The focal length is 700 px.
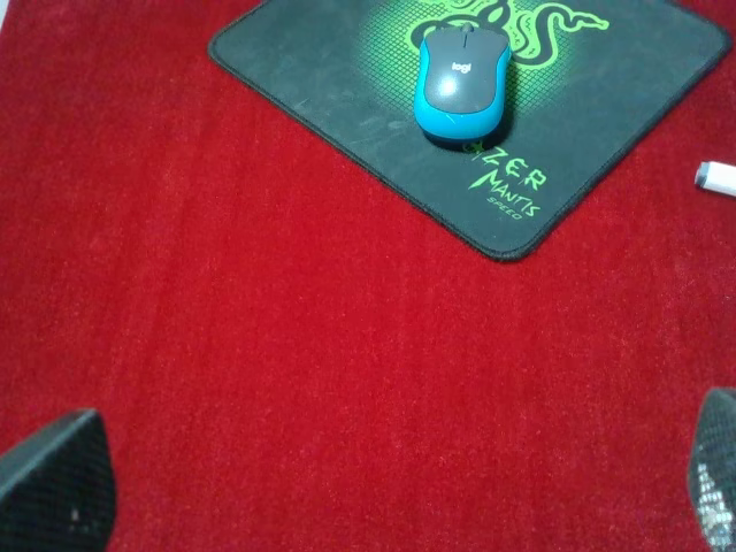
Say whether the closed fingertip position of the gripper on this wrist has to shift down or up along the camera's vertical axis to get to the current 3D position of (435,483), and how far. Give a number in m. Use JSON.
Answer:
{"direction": "down", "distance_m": 0.068}

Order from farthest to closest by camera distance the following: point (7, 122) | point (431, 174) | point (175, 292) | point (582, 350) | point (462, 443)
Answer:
point (7, 122)
point (431, 174)
point (175, 292)
point (582, 350)
point (462, 443)

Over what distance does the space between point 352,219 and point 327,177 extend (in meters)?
0.035

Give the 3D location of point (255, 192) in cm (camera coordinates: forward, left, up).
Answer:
(42.9, 7.3, 5.4)

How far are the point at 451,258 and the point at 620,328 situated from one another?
99 mm

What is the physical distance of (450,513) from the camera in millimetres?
331

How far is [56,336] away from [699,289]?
0.352 metres

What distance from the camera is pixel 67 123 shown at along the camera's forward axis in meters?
0.462

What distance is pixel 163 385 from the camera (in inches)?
14.46

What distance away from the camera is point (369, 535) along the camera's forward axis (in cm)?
32.7

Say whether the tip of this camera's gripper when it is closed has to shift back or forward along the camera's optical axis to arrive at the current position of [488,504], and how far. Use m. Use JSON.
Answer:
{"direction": "forward", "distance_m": 0.208}

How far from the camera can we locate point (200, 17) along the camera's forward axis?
0.508m

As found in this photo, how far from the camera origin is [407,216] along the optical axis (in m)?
0.416

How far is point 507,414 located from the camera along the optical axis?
0.353 metres

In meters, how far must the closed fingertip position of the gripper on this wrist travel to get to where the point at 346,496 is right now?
0.225

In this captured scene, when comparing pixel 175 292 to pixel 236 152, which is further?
pixel 236 152

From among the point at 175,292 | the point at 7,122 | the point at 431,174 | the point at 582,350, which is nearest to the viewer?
the point at 582,350

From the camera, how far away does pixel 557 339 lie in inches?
14.68

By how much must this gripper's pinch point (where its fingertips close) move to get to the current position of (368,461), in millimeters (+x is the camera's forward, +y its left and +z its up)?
(220, 6, -59)

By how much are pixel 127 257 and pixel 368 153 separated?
15.8cm

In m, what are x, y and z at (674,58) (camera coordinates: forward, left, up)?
(0.468, -0.199, 0.148)

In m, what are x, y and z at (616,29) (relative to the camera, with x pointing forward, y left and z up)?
(0.483, -0.166, 0.172)

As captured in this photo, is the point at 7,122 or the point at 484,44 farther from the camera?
the point at 7,122

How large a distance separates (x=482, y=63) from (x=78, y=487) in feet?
1.240

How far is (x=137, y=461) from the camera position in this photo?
0.104 meters

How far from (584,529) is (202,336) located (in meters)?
0.216

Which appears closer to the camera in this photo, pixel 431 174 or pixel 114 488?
pixel 114 488
